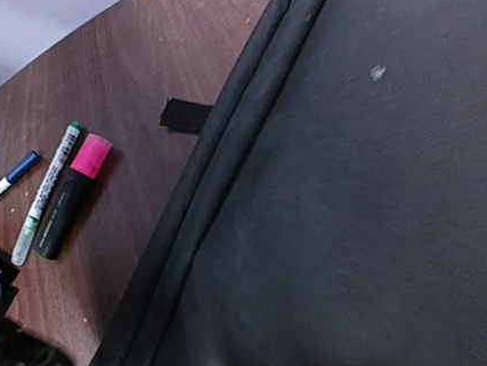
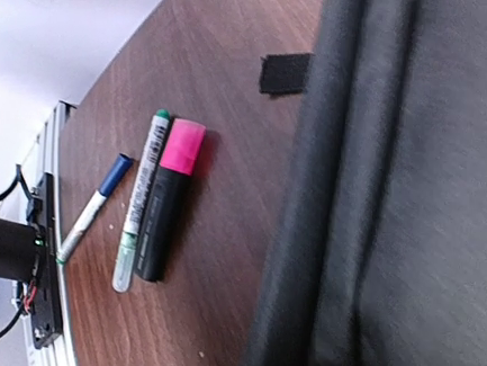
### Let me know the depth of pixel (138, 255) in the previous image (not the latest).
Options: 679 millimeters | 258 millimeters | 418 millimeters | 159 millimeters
258 millimeters

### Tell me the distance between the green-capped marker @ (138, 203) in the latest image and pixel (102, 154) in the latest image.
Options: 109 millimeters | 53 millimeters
109 millimeters

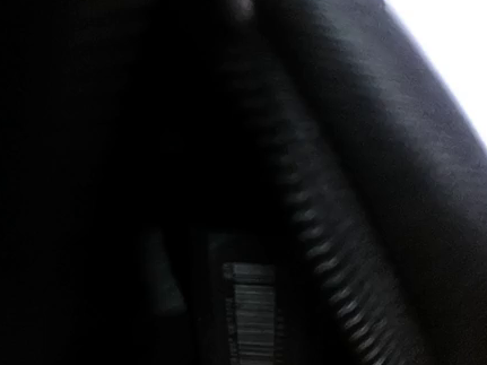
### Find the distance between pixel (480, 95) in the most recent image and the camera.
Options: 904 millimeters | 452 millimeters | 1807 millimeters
452 millimeters

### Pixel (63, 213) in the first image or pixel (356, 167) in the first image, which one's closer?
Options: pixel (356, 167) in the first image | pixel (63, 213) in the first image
pixel (356, 167) in the first image

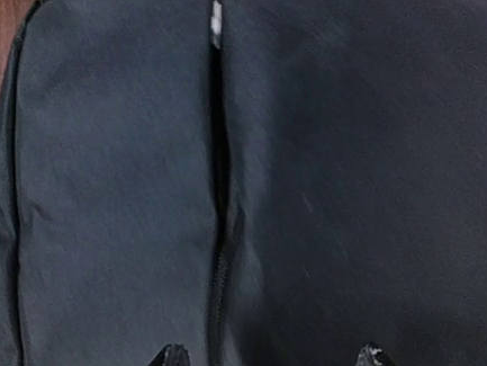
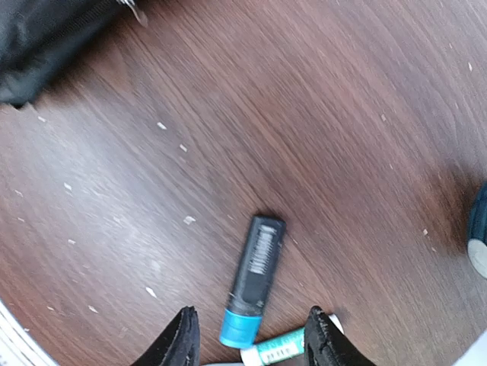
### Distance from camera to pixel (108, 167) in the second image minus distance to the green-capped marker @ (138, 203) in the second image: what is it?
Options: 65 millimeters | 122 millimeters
65 millimeters

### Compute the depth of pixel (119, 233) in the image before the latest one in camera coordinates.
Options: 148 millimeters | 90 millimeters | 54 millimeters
148 millimeters

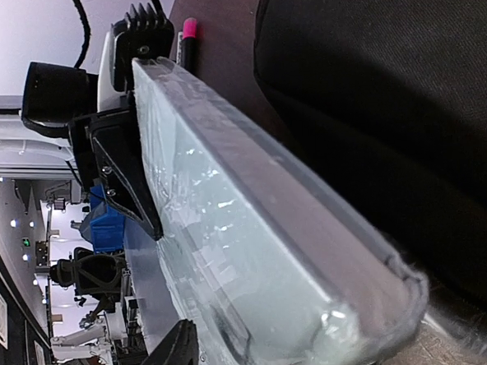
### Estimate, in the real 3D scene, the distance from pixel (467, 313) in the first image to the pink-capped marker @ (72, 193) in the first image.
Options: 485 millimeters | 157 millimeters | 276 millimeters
276 millimeters

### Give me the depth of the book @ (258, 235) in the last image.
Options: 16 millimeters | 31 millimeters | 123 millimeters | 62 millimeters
62 millimeters

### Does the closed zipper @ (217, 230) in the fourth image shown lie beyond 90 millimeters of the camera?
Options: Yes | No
Yes

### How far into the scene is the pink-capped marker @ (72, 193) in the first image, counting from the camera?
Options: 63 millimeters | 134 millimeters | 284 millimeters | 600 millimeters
284 millimeters

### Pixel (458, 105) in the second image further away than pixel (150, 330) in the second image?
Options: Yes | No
No

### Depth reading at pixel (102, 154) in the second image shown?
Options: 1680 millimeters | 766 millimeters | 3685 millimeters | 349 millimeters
349 millimeters

